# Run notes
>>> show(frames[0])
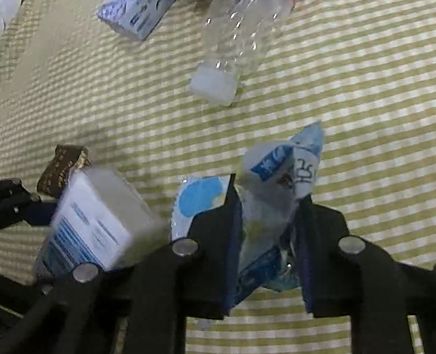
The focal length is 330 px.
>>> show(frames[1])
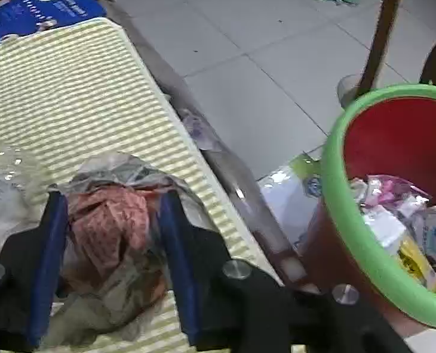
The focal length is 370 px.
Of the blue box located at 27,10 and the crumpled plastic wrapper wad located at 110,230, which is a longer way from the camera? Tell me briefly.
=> The blue box is further.
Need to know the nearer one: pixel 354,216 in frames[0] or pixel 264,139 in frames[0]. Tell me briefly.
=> Pixel 354,216 in frames[0] is closest.
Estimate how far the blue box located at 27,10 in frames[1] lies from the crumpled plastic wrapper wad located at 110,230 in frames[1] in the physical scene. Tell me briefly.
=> They're about 22.8 in apart.
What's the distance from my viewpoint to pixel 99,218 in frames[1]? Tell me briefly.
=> Pixel 99,218 in frames[1] sits about 4.4 in away.
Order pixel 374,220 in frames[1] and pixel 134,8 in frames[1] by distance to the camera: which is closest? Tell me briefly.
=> Pixel 374,220 in frames[1] is in front.
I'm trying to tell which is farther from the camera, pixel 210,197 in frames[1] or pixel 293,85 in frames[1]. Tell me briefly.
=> I think pixel 293,85 in frames[1].
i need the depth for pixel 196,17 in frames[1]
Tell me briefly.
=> 71.2 in, roughly.
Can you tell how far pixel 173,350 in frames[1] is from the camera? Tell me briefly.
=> 10.1 in or so.
